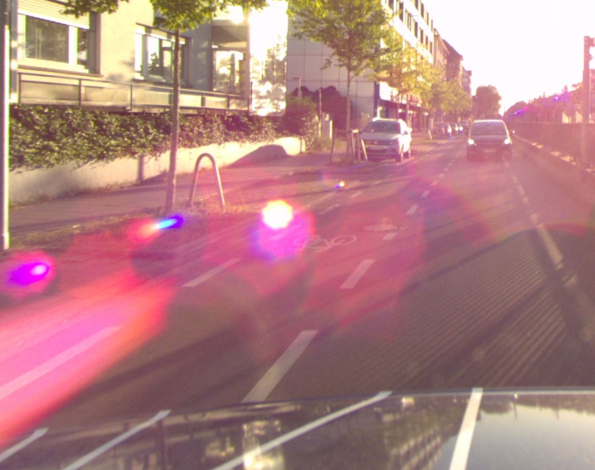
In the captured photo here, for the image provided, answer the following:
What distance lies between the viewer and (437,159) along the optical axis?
72.8 feet

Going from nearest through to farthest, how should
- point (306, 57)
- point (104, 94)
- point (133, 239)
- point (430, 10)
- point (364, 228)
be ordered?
point (133, 239), point (364, 228), point (104, 94), point (306, 57), point (430, 10)

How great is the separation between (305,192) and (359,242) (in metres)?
5.20

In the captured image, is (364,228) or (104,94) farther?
(104,94)

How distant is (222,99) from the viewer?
1950cm

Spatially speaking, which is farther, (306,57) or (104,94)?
(306,57)

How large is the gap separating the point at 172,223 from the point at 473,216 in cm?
448

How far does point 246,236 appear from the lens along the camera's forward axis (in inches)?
327

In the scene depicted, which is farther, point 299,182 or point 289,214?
point 299,182

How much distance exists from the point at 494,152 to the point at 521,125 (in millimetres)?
13248

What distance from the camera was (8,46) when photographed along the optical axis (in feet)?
33.3

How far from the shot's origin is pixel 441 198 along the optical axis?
11078mm

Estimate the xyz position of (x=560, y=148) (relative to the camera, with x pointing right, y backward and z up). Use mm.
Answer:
(7752, -14188, 2353)

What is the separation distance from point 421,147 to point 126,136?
20.1 m

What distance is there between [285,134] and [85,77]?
780 centimetres

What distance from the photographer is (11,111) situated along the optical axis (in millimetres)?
10434

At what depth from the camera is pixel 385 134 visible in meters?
20.1

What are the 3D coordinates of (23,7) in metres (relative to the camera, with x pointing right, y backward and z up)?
(-5.18, -12.14, 4.61)

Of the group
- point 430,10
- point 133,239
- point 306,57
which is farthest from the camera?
point 430,10

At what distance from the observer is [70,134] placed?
440 inches

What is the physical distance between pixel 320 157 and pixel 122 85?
26.6 ft

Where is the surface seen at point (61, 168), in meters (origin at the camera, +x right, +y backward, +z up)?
(-3.63, -10.39, 1.21)

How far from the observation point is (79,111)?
13.7m
